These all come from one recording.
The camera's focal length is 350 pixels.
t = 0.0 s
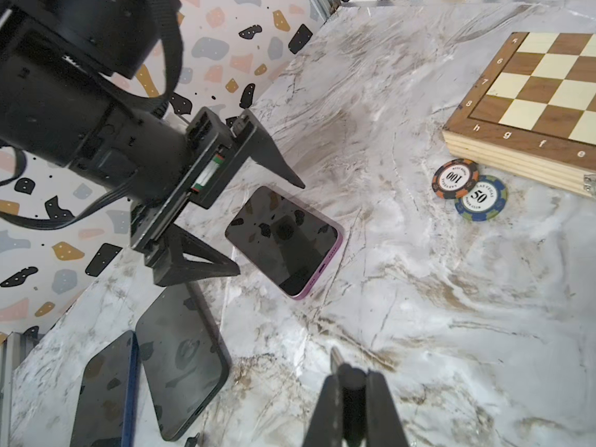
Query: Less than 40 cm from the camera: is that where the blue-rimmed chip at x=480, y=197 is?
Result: Yes.
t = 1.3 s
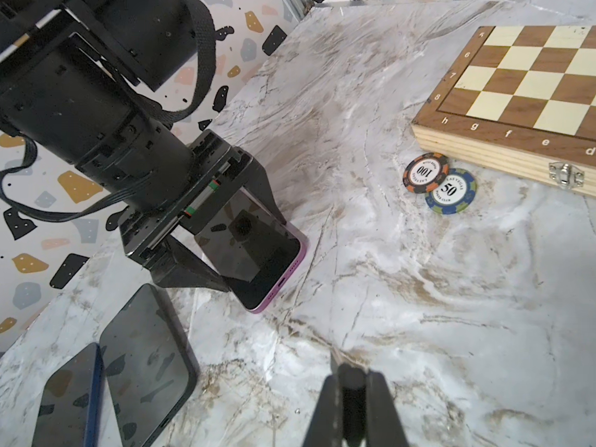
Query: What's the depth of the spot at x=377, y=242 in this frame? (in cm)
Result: 27.7 cm.
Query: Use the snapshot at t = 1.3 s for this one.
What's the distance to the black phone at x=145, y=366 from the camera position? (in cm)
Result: 35.0 cm.
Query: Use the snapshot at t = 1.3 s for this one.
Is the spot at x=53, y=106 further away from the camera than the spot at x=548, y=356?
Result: Yes.
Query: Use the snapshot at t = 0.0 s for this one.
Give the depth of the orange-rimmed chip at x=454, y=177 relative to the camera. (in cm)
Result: 27.6 cm.
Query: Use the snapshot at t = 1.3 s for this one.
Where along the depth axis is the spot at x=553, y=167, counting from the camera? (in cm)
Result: 20.0 cm.
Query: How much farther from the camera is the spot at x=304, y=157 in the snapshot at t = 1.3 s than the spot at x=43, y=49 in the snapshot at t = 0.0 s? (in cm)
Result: 17.8 cm.
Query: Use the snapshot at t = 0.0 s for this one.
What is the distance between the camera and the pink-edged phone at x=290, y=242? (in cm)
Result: 34.5 cm.
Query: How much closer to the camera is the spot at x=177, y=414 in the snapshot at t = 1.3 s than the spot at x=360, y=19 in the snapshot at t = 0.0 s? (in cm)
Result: 21.3 cm.
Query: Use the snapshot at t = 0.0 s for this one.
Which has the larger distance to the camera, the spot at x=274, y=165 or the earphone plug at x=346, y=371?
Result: The spot at x=274, y=165.
